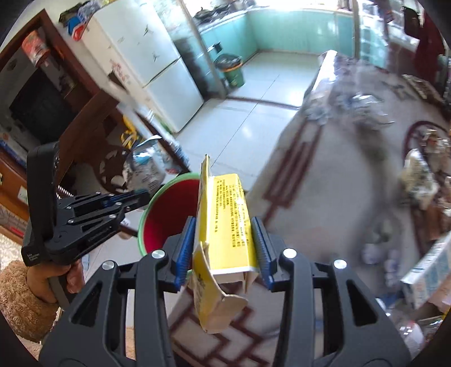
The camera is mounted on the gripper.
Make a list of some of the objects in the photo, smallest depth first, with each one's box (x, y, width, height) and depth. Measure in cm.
red and green bucket: [138, 172, 62, 84]; 46.4 cm
green trash can: [214, 54, 31, 34]; 155.3 cm

